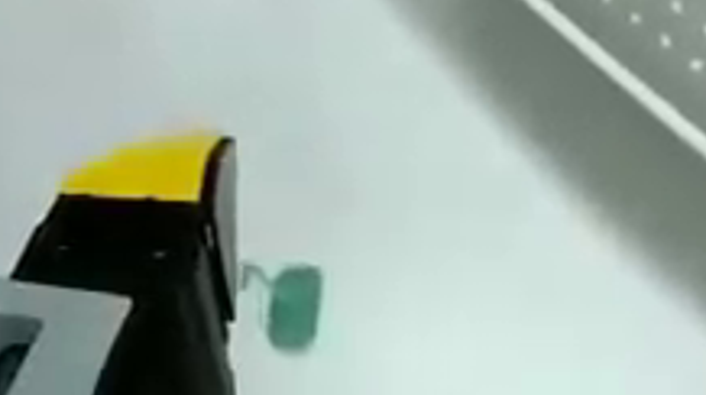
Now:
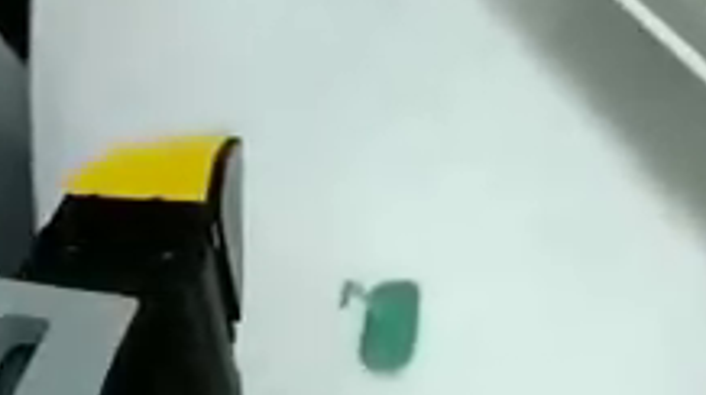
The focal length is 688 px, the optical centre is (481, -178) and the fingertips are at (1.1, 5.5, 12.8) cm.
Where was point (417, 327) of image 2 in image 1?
[320, 310]
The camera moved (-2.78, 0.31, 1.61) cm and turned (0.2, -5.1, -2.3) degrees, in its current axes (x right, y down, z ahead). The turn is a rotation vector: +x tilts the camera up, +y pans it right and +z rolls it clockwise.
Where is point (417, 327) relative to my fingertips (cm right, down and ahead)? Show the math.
Same point in image 1: (320, 310)
Lens distortion: too large to triangulate
Estimated depth ≈ 22.1 cm
Right of the camera ≈ -2.6 cm
Down from the camera ≈ 20.3 cm
From the fingertips = (right, down, depth) - fingertips = (-2.6, 20.3, 22.1) - (1.1, 5.5, 12.8) = (-3.7, 14.8, 9.3) cm
Between the fingers? no
